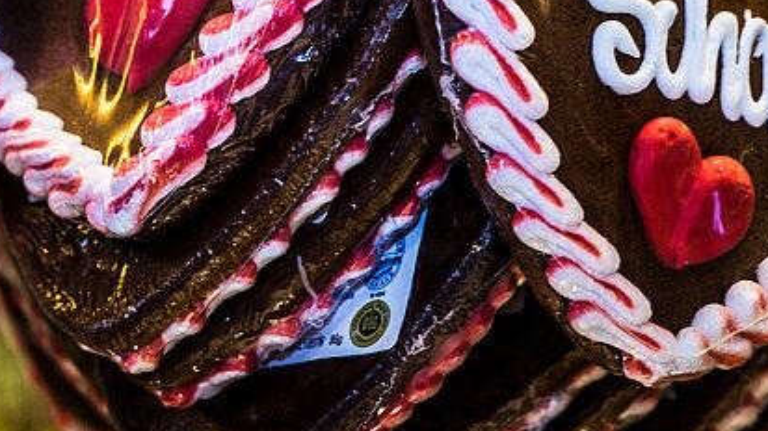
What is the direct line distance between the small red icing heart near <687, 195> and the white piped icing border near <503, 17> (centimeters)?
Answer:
About 5.7 cm, straight-line.
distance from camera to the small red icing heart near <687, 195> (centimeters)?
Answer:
59.1 cm from the camera.
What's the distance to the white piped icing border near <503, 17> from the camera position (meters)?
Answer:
That's 0.573 m.
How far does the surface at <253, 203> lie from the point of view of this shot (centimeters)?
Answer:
60.6 cm or so.
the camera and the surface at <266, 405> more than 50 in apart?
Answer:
No
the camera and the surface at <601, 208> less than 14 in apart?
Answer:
No
